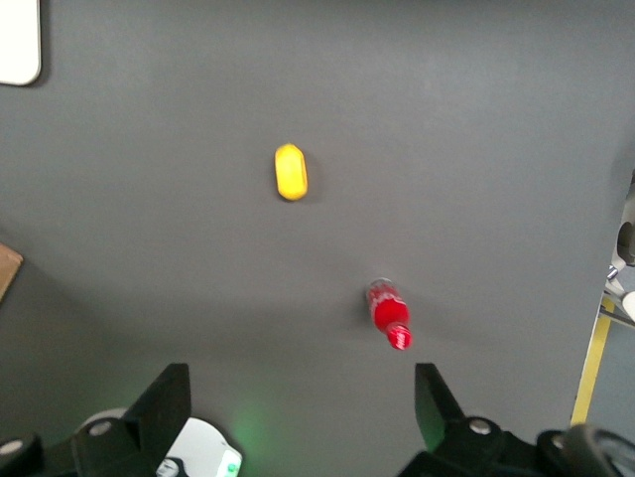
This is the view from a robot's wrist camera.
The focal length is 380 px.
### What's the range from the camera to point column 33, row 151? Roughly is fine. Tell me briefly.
Approximately 607 millimeters.

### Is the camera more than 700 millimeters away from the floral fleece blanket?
I'd need a view that shows the floral fleece blanket, and this one doesn't.

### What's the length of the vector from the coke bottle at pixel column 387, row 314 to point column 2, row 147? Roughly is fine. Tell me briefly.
Approximately 654 millimeters.

